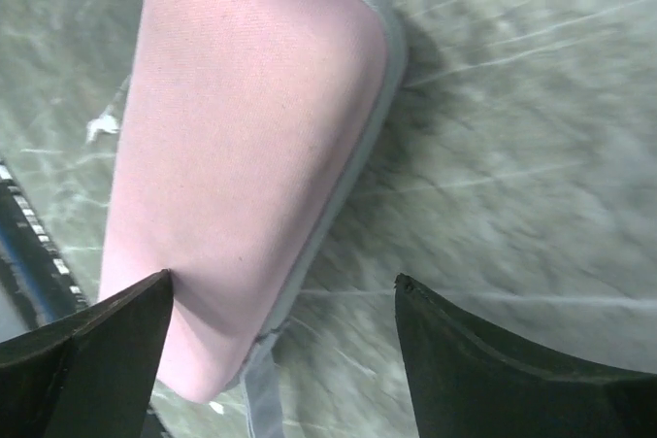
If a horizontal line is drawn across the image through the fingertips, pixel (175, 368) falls below it.
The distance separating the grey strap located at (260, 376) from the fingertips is 55 millimetres.
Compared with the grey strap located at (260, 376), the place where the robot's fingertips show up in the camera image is higher.
